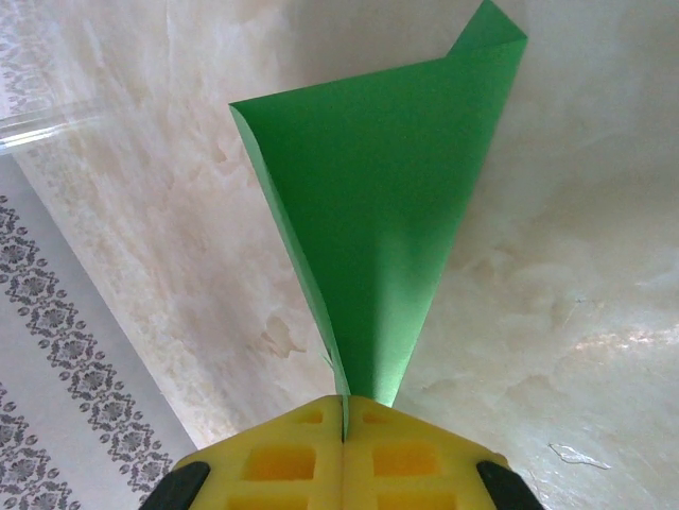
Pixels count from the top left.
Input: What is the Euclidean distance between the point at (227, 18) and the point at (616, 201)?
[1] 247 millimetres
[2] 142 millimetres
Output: [2] 142 millimetres
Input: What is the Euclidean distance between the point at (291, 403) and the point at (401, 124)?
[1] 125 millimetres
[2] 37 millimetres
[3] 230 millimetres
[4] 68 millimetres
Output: [3] 230 millimetres
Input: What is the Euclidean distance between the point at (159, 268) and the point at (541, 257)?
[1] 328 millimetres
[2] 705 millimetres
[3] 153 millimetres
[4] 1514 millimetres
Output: [1] 328 millimetres
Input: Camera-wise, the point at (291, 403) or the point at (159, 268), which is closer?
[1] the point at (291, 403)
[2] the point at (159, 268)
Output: [1] the point at (291, 403)
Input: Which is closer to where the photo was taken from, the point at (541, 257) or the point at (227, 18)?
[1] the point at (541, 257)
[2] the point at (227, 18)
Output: [1] the point at (541, 257)
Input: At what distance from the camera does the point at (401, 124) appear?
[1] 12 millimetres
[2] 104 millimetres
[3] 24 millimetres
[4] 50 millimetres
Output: [2] 104 millimetres
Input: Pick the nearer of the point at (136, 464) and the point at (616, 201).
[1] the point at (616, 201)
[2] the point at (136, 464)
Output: [1] the point at (616, 201)
